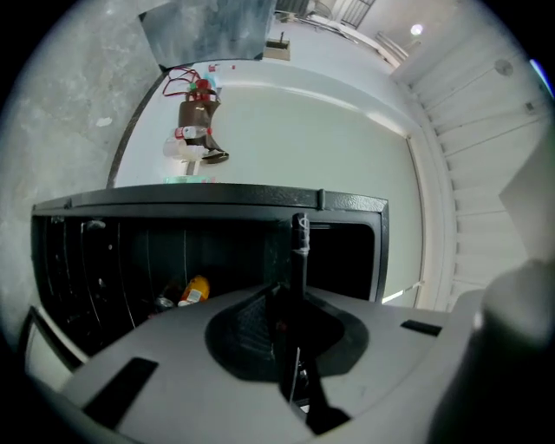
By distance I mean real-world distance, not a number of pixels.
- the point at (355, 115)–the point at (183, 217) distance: 150.5 cm
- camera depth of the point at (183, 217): 10.5 cm
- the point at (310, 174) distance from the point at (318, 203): 73.1 cm
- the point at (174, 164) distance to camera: 55.3 cm
